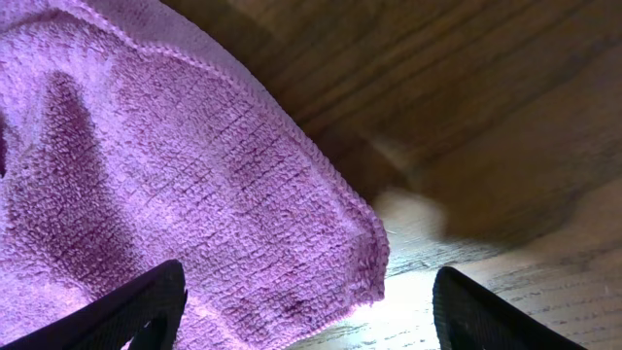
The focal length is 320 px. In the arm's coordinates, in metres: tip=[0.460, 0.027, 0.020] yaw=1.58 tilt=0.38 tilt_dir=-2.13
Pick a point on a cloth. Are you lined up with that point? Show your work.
Cloth: pixel (162, 168)
Spot straight below the gripper: (328, 254)
Gap right in the picture ≈ -0.072 m
Gap up in the picture ≈ 0.028 m
Picture right, in the arm's axes = (cos(yaw), sin(yaw)) = (cos(1.58), sin(1.58)) = (-0.009, 1.000)
Picture up, in the arm's axes = (-sin(yaw), cos(yaw)) = (-1.000, -0.009)
Move = gap right × picture right + gap up × picture up = -0.072 × (-0.009, 1.000) + 0.028 × (-1.000, -0.009) = (-0.027, -0.072) m
Goal = tip + move = (0.460, 0.027) + (-0.027, -0.072) = (0.433, -0.045) m
Distance to move = √((-0.027)² + (-0.072)²) = 0.077 m
Lined up (within 0.02 m)? 0.077 ≥ 0.02, so no
